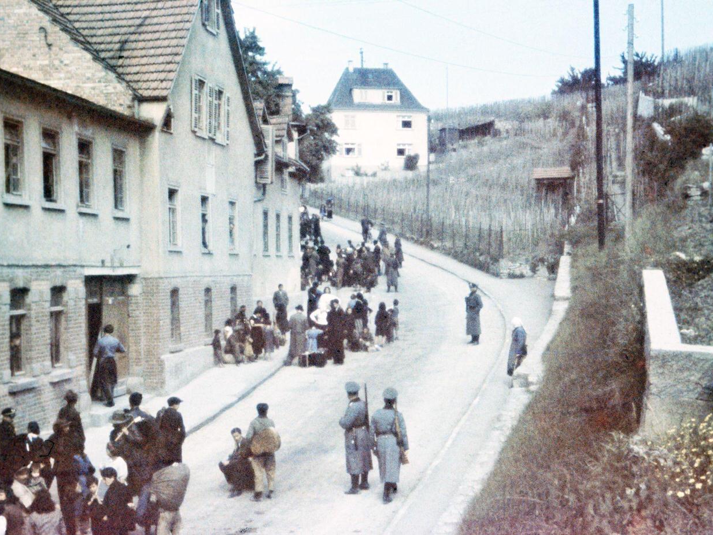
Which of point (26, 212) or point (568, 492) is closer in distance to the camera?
point (568, 492)

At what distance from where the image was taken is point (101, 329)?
1979cm

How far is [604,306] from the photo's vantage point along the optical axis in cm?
1735

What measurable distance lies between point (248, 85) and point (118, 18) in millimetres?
5924

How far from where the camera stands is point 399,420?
43.9 feet

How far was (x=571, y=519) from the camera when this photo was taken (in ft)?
27.6

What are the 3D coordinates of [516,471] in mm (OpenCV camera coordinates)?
(1966, 2514, 10741)

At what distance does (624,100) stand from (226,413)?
3473cm

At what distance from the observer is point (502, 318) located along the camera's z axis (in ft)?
99.9

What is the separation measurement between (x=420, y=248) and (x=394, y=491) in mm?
38167

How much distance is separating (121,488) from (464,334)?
19.1 m

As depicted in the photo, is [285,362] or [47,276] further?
[285,362]

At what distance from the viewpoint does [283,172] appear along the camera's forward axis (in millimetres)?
34994

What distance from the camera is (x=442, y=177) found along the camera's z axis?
67955mm

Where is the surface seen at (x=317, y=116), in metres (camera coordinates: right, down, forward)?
(-2.50, -9.74, 56.49)

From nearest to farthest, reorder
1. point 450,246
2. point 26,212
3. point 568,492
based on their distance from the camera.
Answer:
point 568,492
point 26,212
point 450,246

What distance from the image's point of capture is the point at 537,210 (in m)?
44.1

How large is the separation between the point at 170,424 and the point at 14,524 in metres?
3.90

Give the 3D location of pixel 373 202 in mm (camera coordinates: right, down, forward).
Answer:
(1250, -4655, 62863)

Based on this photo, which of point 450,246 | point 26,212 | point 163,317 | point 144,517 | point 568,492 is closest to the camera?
point 568,492

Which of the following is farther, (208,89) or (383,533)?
(208,89)

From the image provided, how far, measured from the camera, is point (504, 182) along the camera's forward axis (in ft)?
181

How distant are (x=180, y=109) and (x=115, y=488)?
45.9 ft
